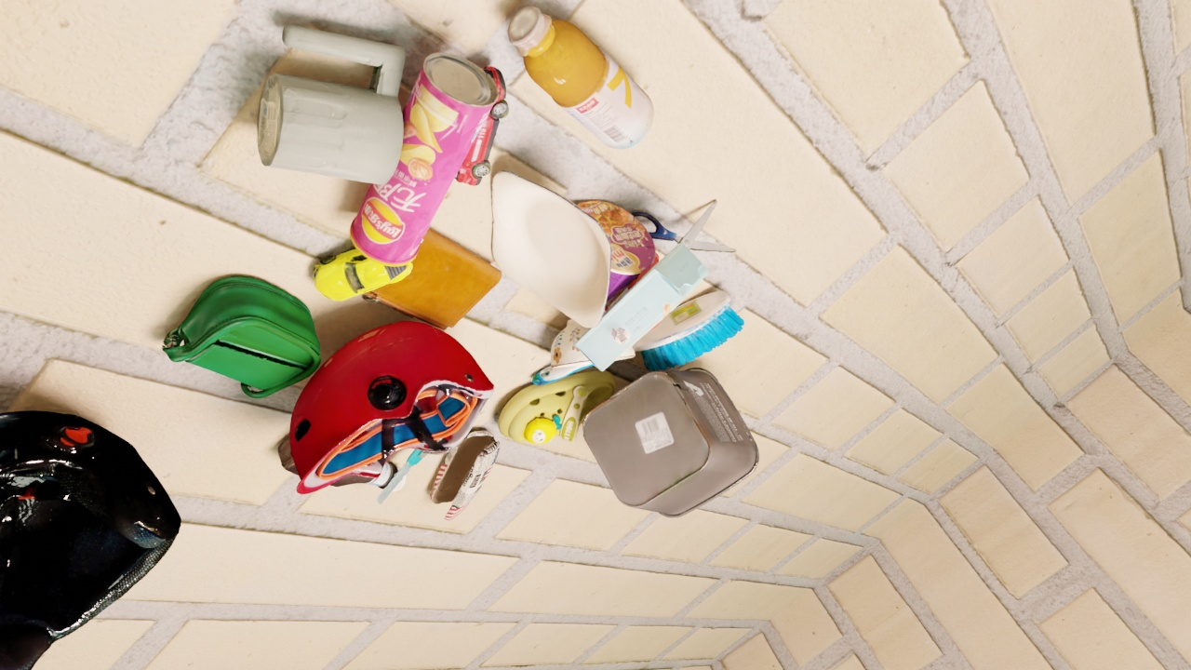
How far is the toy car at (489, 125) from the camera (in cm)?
82.5
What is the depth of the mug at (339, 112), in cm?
73.5
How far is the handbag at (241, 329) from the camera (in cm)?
89.1
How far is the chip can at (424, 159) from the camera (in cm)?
79.8
